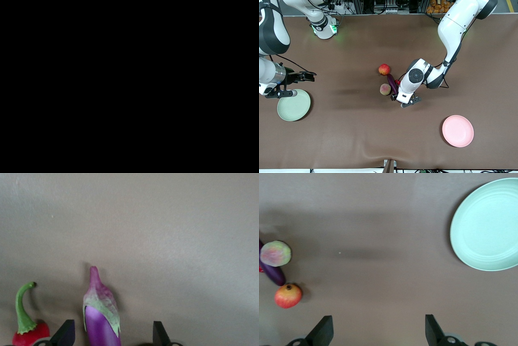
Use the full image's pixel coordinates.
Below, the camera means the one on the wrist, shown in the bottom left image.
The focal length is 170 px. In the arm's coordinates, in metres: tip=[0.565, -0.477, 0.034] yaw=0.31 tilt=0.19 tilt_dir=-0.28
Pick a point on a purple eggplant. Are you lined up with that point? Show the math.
Purple eggplant: at (102, 330)
Where the gripper would land: (113, 332)
Error right in the picture: about -0.011 m
Error up in the picture: about 0.005 m
Picture right, in the arm's axes = (cos(yaw), sin(yaw)) = (cos(0.31), sin(0.31)) = (0.952, 0.305)
Picture up, in the arm's axes = (-sin(yaw), cos(yaw)) = (-0.305, 0.952)
Move = error right * picture right + error up * picture up = -0.011 * (0.952, 0.305) + 0.005 * (-0.305, 0.952) = (-0.012, 0.001) m
Target = tip + move = (0.565, -0.477) + (-0.012, 0.001) = (0.553, -0.476) m
Distance to move = sqrt((-0.012)^2 + 0.001^2) = 0.012 m
Lined up (within 0.02 m)? 0.012 < 0.02, so yes
